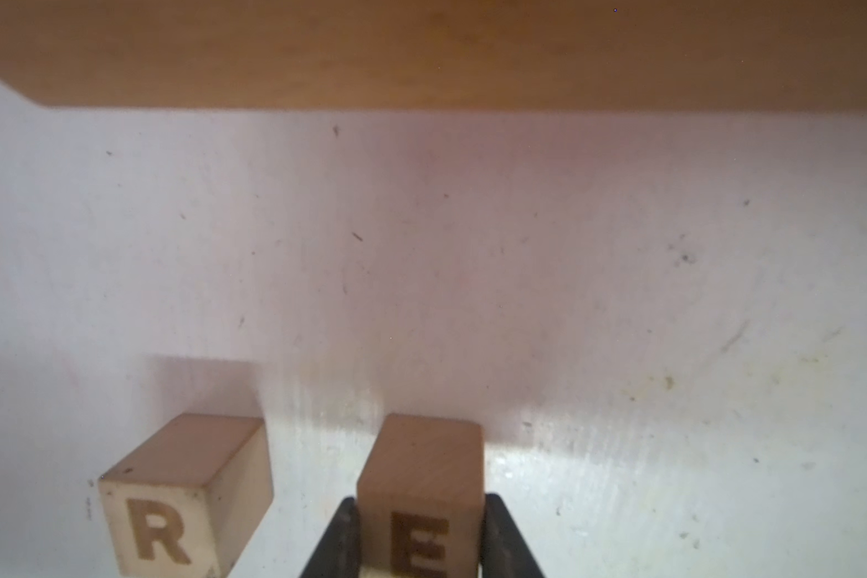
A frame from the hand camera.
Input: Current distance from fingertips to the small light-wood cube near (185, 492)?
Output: About 2.4 inches.
